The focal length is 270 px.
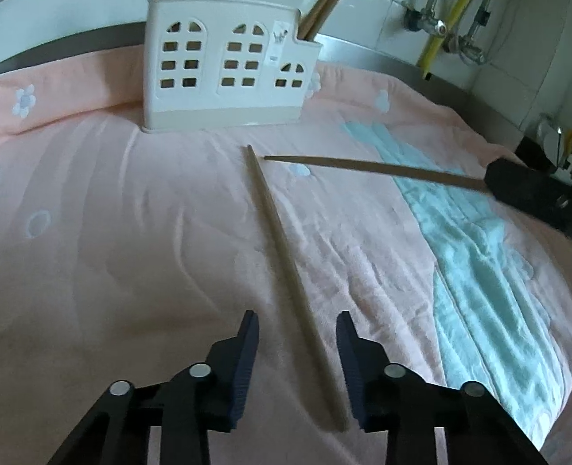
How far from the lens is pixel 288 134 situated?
0.300m

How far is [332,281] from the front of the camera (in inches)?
6.46

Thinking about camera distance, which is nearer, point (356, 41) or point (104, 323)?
point (104, 323)

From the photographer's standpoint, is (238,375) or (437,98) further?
(437,98)

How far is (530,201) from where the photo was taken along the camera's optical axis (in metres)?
0.078

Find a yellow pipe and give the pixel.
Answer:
(451, 23)

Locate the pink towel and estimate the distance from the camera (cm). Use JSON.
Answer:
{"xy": [126, 238], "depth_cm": 15.3}

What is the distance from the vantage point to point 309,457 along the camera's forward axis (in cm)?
9.1

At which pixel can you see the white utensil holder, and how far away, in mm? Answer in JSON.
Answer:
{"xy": [223, 79], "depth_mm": 242}

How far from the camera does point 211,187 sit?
20.4 centimetres

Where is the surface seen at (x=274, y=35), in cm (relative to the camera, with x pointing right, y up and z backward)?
(-1.3, 20.1, -22.5)

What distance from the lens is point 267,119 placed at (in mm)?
303

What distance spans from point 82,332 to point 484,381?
0.247 meters

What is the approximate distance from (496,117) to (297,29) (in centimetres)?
52.4

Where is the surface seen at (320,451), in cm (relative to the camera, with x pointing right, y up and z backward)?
(1.4, -9.8, -9.4)

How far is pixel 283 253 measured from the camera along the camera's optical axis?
169 mm

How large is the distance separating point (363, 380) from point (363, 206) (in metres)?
0.178

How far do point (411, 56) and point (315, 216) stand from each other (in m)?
0.446

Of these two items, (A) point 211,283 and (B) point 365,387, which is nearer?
(B) point 365,387

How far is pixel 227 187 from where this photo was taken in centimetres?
20.8
